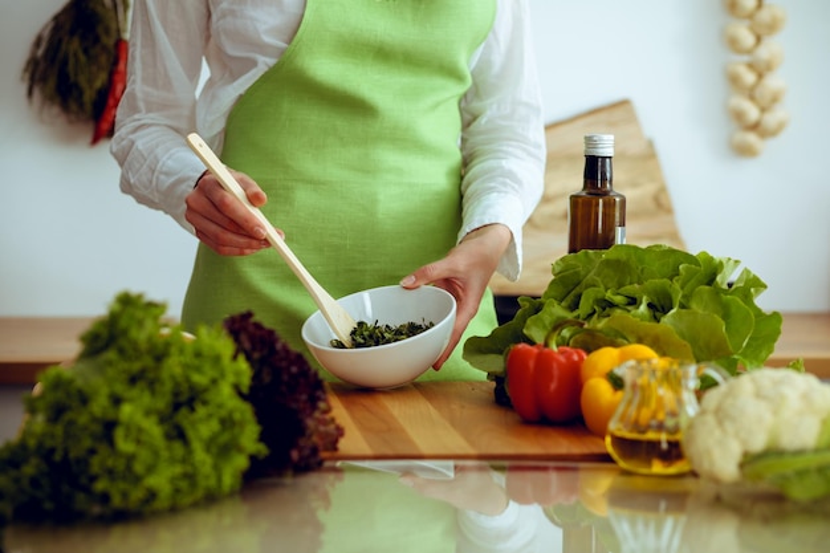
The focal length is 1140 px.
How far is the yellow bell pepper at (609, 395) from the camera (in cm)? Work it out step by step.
Opposite edges: (645, 345), (588, 428)
Physical size ≈ 9.1 cm
Apparent size = √((645 − 588)² + (428 − 345)²) = 101 px
Depth = focal length × physical size ÷ apparent size = 1140 × 9.1 ÷ 101 = 102.7 cm
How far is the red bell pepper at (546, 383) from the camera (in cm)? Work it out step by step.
Opposite edges: (505, 383), (581, 383)
Physical size ≈ 7.2 cm
Apparent size = 581 − 505 = 76 px
Depth = focal length × physical size ÷ apparent size = 1140 × 7.2 ÷ 76 = 108.0 cm
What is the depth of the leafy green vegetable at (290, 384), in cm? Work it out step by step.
Opposite edges: (249, 311), (275, 476)
Physical size ≈ 12.9 cm
Apparent size = √((275 − 249)² + (476 − 311)²) = 167 px
Depth = focal length × physical size ÷ apparent size = 1140 × 12.9 ÷ 167 = 88.1 cm
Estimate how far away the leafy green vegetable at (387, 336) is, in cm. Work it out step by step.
Opposite edges: (330, 344), (433, 324)
Physical size ≈ 11.4 cm
Apparent size = √((433 − 330)² + (344 − 324)²) = 105 px
Depth = focal length × physical size ÷ apparent size = 1140 × 11.4 ÷ 105 = 123.8 cm
